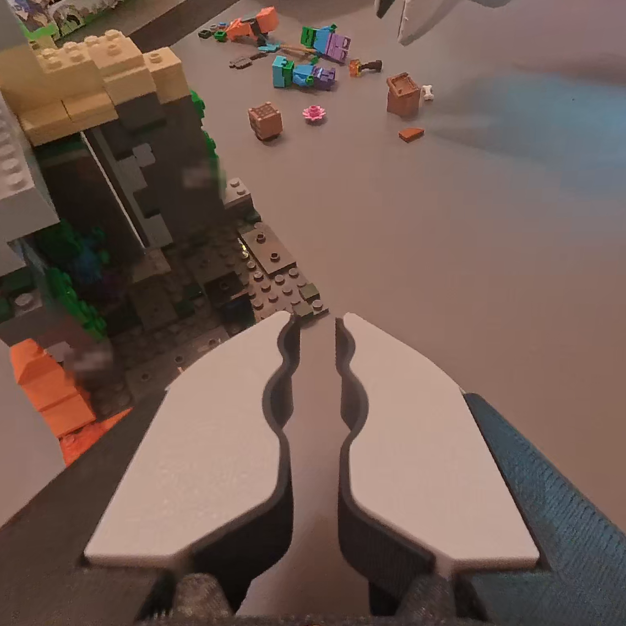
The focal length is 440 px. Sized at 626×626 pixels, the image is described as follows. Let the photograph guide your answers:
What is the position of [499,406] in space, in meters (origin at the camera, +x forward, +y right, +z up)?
(0.182, 0.078, -0.040)

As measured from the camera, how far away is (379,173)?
10.93 inches

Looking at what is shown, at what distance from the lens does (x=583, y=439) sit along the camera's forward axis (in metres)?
0.170

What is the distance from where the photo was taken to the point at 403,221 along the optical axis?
252 millimetres

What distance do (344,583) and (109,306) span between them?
0.159 meters

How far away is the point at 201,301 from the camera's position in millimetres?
220

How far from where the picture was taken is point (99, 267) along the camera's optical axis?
0.662ft

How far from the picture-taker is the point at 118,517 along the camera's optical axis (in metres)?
0.066

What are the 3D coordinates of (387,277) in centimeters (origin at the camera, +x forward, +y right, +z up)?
(22.8, 3.8, 1.6)

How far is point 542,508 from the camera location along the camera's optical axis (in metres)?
0.067

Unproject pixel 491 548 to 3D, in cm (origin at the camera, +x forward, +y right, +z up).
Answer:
(6.1, 2.6, -3.5)

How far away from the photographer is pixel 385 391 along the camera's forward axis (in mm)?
93

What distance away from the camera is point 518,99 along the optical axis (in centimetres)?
31.5
